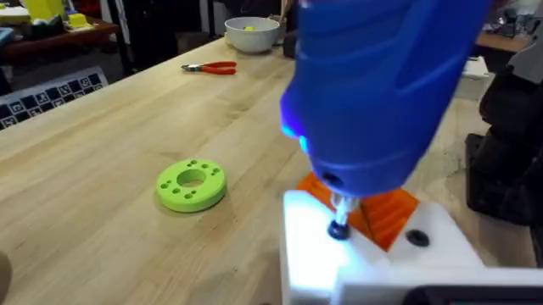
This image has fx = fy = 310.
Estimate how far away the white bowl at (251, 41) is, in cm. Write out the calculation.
Actual size ≈ 13.5 cm
Edges: (227, 35), (277, 35)
Size in the image = 277 - 227 = 50 px
Depth = focal length × actual size / size in the image = 310 × 13.5 / 50 = 83.7 cm
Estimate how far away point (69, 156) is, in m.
0.466
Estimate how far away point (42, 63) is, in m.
3.245
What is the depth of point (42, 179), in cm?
42.2
